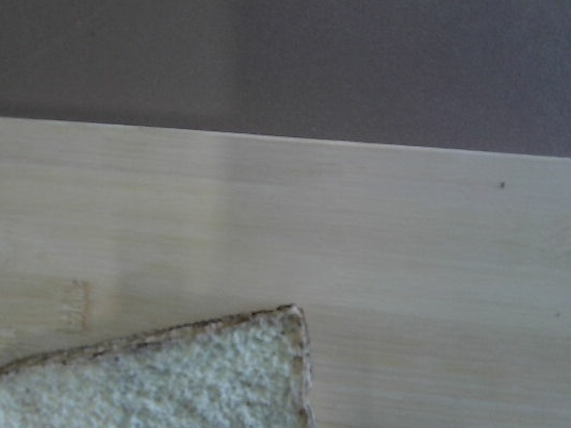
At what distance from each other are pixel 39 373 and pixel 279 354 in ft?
0.250

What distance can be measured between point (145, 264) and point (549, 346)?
13.4 centimetres

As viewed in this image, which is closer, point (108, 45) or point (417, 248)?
point (417, 248)

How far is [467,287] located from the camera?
0.157m

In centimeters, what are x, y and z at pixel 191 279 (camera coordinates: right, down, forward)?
(-3.2, 2.2, 16.6)

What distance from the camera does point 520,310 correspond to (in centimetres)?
15.5

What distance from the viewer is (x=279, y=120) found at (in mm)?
176

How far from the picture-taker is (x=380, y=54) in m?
0.172

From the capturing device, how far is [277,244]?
0.163 meters

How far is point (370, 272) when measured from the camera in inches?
6.29

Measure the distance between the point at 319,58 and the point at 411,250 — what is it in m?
0.074

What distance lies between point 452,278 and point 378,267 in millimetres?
23

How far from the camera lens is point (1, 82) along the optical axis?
0.611ft

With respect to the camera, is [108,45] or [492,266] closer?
[492,266]

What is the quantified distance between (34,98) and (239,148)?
8.4 cm

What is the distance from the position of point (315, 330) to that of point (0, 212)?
0.382ft

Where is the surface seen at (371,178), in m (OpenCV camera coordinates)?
(0.028, -0.012, 0.160)

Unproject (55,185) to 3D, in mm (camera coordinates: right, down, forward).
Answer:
(-79, -10, 169)

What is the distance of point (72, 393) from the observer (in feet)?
0.508

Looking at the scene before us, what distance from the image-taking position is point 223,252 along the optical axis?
0.540ft

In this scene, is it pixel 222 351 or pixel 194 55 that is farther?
pixel 194 55
